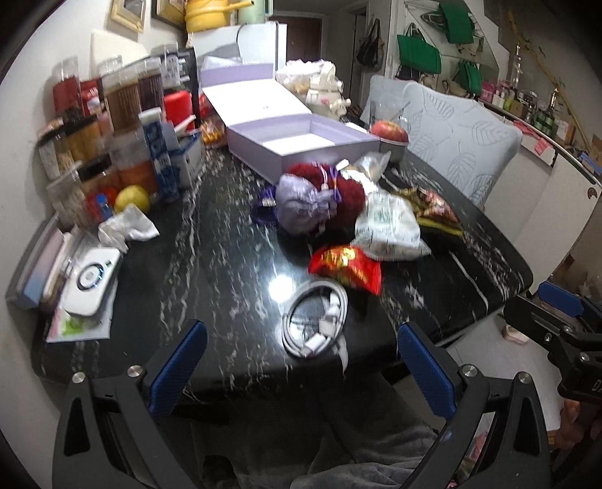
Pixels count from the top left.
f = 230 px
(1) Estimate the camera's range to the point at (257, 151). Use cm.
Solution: ~33.9 centimeters
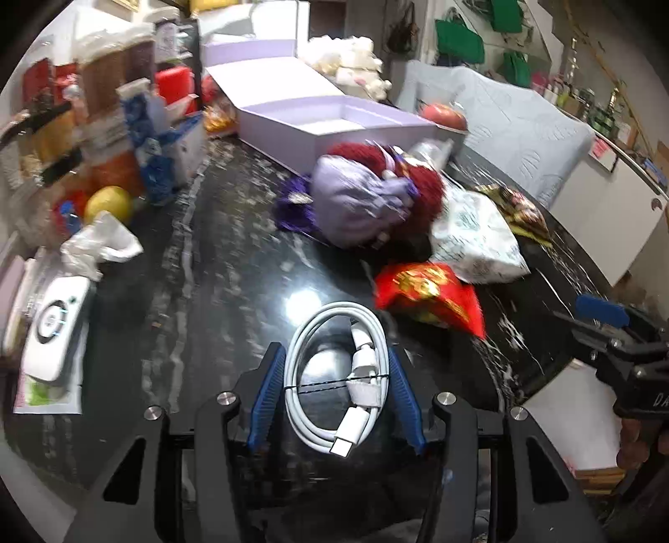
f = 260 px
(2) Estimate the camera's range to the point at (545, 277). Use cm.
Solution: ~19.3 centimeters
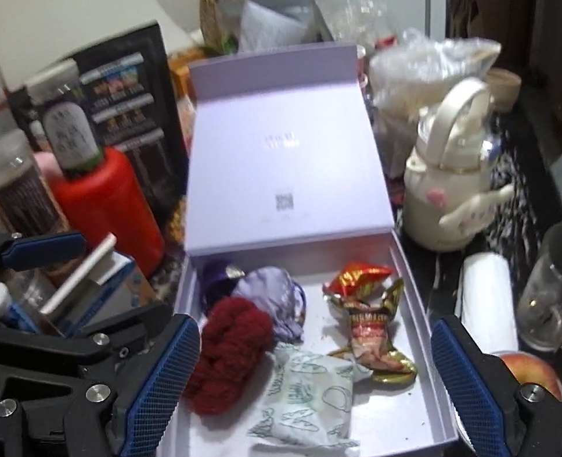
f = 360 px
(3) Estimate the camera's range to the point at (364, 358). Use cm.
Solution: ~26.9 centimeters
